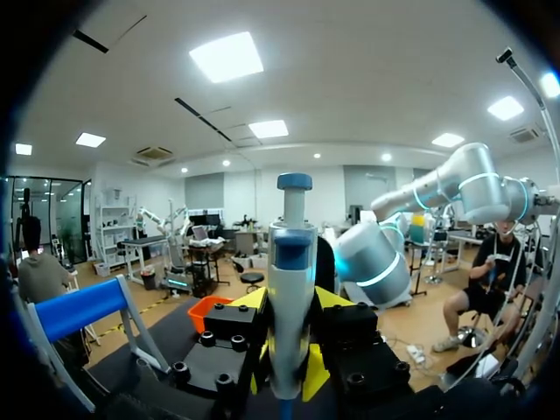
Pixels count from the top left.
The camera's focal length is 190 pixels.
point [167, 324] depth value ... 50 cm.
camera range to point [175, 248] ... 254 cm.
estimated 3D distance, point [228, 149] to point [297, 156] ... 166 cm.
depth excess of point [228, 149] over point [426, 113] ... 191 cm.
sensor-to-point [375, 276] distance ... 29 cm.
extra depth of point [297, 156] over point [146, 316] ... 288 cm.
